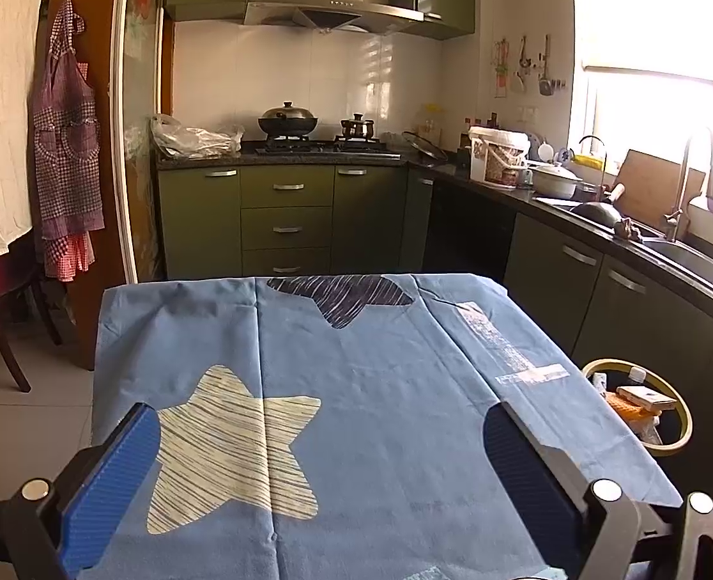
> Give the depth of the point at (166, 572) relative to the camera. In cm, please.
Roughly 20.6 cm from the viewpoint.
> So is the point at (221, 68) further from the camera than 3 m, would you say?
nope
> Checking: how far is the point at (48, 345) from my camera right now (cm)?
149.8 cm from the camera.
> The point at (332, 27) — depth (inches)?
Approximately 74.9 in.
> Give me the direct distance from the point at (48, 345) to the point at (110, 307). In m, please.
Estimated: 1.517 m.
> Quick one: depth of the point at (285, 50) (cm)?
About 205.5 cm.
